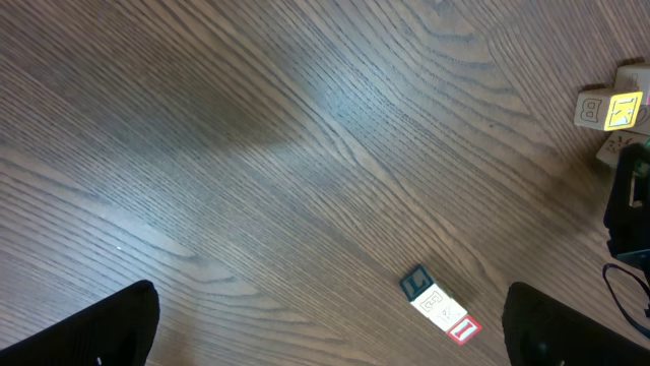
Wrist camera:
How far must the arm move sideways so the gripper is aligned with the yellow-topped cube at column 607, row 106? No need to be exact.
0.23 m to the right.
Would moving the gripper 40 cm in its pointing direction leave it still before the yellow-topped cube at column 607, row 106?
No.
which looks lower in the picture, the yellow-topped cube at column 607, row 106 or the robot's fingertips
The robot's fingertips.
